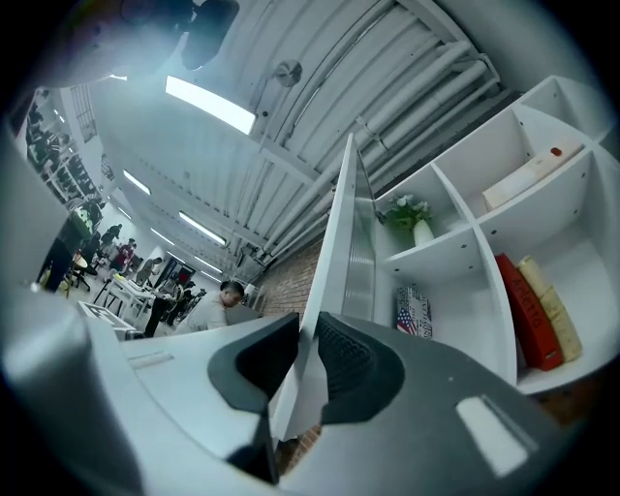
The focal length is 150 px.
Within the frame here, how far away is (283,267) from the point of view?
8.132ft

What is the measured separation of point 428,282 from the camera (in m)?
0.406

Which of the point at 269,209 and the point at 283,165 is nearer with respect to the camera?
the point at 283,165

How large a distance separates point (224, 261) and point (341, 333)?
5356mm

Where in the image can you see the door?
(344, 241)

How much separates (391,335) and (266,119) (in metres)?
1.821

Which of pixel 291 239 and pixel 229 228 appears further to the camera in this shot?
pixel 229 228

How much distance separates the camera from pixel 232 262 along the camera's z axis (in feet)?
14.325

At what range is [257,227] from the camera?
2810 mm

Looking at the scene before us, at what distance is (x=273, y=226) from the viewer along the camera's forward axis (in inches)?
104.17

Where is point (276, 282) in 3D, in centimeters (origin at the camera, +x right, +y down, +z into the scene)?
(-56.8, 63.0, 236.6)

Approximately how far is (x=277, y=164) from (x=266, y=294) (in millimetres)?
2091

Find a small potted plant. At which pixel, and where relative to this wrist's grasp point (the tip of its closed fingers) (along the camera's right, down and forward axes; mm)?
(418, 222), offset (409, -136, 361)

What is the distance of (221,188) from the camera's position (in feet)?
7.101

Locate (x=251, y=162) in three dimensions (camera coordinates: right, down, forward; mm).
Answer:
(-769, -1072, 1680)

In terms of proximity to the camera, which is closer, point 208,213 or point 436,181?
point 436,181

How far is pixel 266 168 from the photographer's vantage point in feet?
5.587

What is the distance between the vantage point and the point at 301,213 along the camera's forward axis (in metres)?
1.739

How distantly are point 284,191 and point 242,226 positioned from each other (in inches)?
58.75
